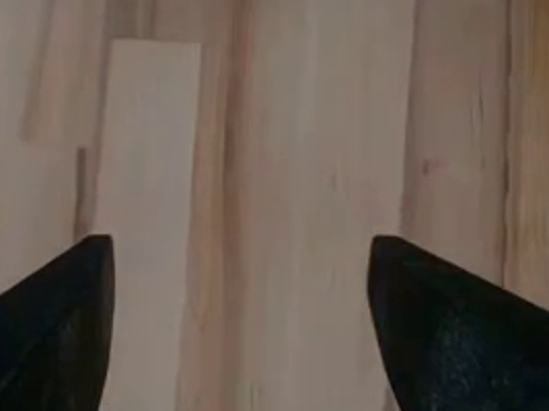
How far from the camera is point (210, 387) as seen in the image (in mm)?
305

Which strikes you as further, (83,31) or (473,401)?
(83,31)

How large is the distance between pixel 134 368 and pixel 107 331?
214 millimetres

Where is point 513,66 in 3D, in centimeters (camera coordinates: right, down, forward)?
(10.0, -6.0, 29.3)

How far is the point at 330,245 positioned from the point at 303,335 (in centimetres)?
4.2

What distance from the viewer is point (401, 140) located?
297mm

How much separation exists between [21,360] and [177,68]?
24.4 cm

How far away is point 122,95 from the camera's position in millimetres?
294

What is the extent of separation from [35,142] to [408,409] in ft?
0.795

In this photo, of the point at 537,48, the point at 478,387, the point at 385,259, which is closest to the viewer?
the point at 478,387

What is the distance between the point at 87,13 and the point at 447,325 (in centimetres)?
25.3

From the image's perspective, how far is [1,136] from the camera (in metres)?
0.295

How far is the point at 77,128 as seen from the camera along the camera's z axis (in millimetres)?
295

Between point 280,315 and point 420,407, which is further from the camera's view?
point 280,315

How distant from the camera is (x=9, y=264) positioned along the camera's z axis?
0.984ft

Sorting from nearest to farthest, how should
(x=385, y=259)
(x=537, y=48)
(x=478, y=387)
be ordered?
(x=478, y=387)
(x=385, y=259)
(x=537, y=48)

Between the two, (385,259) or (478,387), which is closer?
(478,387)

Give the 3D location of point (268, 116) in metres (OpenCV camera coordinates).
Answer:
(-0.004, -0.040, 0.296)

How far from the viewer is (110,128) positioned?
0.296 metres

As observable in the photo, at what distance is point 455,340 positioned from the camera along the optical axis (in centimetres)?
8.5

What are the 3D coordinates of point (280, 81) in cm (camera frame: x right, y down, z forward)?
(0.2, -5.5, 29.5)

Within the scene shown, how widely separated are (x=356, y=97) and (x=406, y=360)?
21.1cm

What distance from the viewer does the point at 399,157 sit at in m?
0.298
